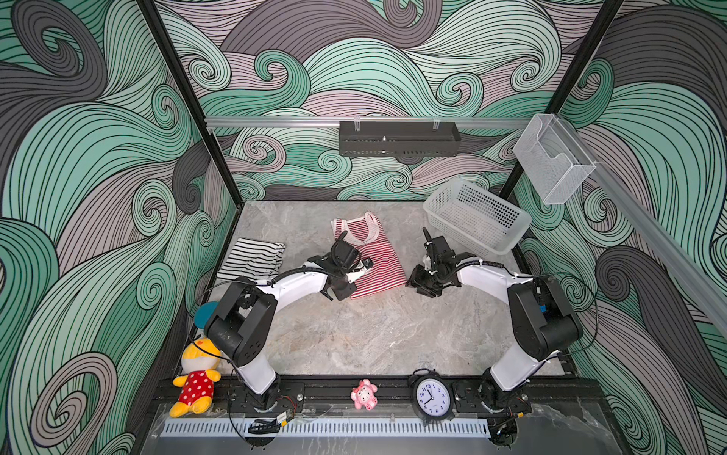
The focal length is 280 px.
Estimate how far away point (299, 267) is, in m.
0.612
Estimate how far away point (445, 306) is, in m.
0.925
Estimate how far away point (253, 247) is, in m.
1.071
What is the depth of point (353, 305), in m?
0.926
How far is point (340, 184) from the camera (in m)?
1.198
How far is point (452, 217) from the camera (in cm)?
116.7
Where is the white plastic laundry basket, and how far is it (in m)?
(480, 218), 1.167 m
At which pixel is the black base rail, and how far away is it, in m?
(295, 395), 0.747 m
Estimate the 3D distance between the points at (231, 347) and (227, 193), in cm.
88.2
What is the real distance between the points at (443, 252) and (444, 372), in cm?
35.1
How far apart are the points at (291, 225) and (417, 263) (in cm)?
53.6
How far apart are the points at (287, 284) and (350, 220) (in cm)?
63.5
